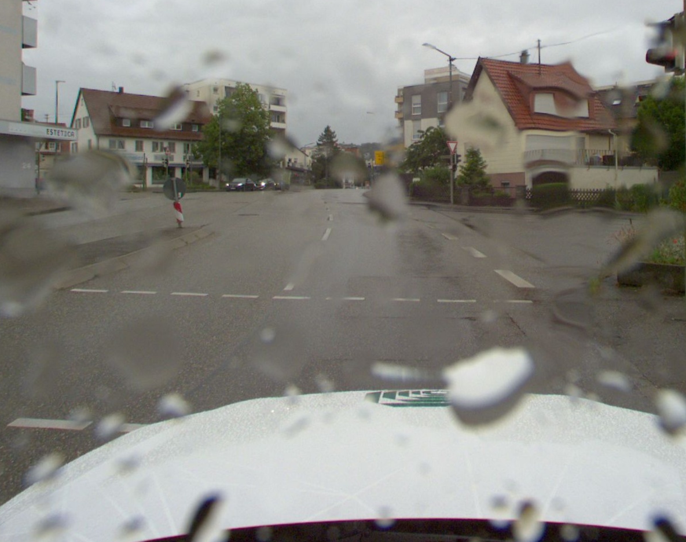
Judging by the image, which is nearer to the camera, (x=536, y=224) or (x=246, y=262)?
(x=246, y=262)

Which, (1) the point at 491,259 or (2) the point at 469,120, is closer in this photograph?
(1) the point at 491,259

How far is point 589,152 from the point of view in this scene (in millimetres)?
32637

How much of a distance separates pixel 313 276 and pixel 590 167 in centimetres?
2482

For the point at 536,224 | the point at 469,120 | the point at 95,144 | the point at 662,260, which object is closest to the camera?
the point at 662,260

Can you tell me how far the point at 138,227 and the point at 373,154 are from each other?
160 ft

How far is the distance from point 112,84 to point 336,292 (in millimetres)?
78682

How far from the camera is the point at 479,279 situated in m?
8.47

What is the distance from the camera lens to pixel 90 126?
236ft

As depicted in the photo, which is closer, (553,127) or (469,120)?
(553,127)

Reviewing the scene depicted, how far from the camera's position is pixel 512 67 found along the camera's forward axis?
111 ft

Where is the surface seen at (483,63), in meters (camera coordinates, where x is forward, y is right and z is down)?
(33.00, 8.91, -12.74)

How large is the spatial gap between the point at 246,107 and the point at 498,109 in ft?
162

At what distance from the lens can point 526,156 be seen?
31.1m

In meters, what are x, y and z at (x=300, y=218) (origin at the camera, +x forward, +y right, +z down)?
(20.83, -1.46, -1.97)

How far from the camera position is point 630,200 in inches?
932

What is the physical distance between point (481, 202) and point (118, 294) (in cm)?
2478

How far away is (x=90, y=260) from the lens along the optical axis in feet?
32.3

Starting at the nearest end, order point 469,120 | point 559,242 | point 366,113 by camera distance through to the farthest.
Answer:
1. point 559,242
2. point 469,120
3. point 366,113

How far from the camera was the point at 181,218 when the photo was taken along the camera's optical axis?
15.2m

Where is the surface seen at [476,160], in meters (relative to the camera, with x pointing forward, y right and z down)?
(31.09, 7.79, -6.23)

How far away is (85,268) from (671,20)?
8604 millimetres

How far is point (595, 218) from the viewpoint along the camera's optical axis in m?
19.9
